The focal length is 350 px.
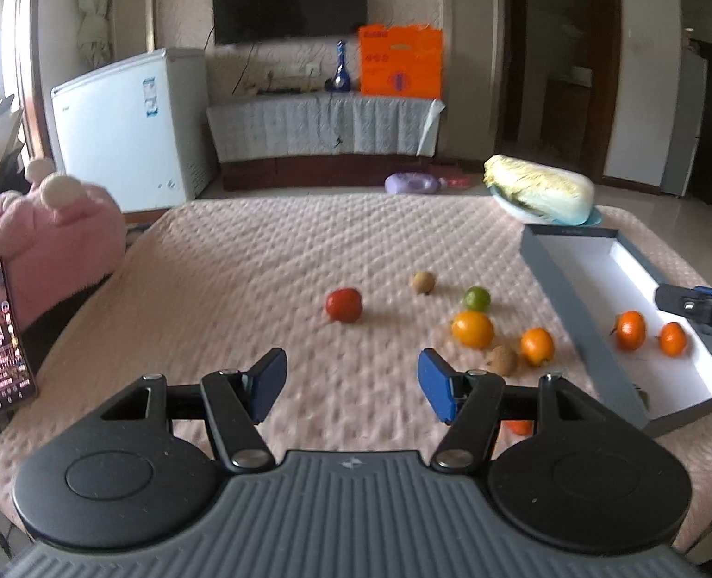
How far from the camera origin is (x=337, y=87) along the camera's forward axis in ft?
5.60

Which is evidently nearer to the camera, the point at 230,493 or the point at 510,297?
the point at 230,493

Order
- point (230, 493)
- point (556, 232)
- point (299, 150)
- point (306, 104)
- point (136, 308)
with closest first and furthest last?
point (230, 493)
point (136, 308)
point (556, 232)
point (306, 104)
point (299, 150)

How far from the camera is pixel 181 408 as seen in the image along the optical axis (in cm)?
9.0

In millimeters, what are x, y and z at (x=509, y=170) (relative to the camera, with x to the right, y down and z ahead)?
(256, -195, 514)

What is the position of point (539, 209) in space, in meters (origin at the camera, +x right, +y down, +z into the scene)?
(0.303, -0.128, 0.503)

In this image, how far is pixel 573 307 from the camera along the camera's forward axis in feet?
0.96

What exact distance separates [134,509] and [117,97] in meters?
1.92

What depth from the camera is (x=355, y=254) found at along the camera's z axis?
0.42 m

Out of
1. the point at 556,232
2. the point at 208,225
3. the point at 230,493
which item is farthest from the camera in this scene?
the point at 208,225

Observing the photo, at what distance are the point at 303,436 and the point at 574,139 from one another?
3.35 meters

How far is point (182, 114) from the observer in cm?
143.3

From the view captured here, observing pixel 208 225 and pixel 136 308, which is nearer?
pixel 136 308

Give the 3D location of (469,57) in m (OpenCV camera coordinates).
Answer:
(0.695, -1.403, 1.679)

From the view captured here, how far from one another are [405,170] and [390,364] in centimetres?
165.2

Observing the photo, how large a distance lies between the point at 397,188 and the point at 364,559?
174.0cm

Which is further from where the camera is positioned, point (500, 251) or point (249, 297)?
point (500, 251)

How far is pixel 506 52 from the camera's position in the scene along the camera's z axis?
5.438 ft

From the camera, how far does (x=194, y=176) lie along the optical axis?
1668 mm

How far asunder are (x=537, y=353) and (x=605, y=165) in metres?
2.74

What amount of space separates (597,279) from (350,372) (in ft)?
1.12

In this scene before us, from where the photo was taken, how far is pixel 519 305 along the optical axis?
34.2 cm

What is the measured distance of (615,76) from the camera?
1.62m
